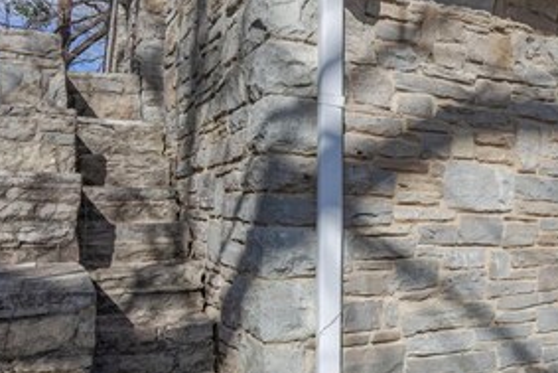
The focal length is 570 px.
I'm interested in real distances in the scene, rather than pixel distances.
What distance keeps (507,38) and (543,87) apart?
323 millimetres

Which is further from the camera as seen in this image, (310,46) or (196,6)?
(196,6)

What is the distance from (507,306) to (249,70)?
5.41 ft

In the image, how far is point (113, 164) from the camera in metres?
4.19

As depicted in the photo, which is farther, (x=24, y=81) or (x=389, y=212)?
(x=24, y=81)

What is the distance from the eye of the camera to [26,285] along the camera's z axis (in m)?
2.52

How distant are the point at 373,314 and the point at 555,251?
108 cm

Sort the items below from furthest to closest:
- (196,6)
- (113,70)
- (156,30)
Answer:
1. (113,70)
2. (156,30)
3. (196,6)

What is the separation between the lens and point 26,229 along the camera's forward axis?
3.12 metres

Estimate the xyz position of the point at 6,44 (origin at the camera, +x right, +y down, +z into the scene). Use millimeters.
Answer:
(-1702, -934, 4116)

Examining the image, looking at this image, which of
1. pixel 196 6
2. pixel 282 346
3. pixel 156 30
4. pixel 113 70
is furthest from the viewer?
pixel 113 70

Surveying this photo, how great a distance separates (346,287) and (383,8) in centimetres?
120

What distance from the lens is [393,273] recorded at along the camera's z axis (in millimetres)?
2448

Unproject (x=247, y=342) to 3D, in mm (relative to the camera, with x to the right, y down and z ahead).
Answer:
(-105, 644, 2484)

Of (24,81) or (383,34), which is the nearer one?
(383,34)

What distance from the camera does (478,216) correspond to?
258 cm

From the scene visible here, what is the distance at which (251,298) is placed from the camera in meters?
2.42

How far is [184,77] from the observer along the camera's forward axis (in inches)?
154

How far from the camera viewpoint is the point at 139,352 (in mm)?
2909

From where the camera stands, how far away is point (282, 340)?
7.52 ft

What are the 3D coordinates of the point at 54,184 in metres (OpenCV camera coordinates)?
(-1.09, -0.02, 3.19)

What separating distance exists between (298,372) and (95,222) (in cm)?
175

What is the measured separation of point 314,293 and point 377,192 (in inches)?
19.4
